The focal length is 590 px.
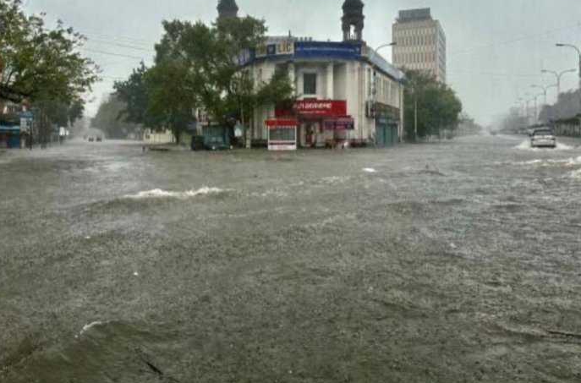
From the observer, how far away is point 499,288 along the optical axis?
6634mm

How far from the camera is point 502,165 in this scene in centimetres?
2797

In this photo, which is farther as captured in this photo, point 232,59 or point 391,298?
point 232,59

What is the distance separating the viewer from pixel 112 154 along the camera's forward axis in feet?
152

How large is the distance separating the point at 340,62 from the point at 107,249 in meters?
50.1

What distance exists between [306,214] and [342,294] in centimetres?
601

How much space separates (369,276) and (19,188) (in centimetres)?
1426

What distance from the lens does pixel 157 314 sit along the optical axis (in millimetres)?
5697

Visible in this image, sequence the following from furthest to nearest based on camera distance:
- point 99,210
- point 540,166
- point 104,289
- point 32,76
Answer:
point 32,76
point 540,166
point 99,210
point 104,289

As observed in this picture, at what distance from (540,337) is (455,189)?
12.4 meters

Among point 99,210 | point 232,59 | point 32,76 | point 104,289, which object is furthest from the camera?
point 232,59

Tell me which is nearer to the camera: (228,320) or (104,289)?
(228,320)

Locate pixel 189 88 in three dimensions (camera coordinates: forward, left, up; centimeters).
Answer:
(5282, 905, 928)

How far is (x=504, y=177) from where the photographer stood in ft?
69.7

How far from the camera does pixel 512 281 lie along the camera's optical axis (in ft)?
22.9

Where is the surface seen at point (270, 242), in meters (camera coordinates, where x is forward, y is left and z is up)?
(9.44, 0.33, -0.81)

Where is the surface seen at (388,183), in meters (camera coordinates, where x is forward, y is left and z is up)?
(18.78, -3.11, 0.24)

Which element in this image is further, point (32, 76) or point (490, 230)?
point (32, 76)

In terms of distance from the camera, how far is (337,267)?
7.67 m

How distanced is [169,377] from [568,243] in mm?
7188

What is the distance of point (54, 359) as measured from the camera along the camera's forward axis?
456cm

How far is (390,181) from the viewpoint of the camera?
19676mm

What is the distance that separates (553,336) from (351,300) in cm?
195
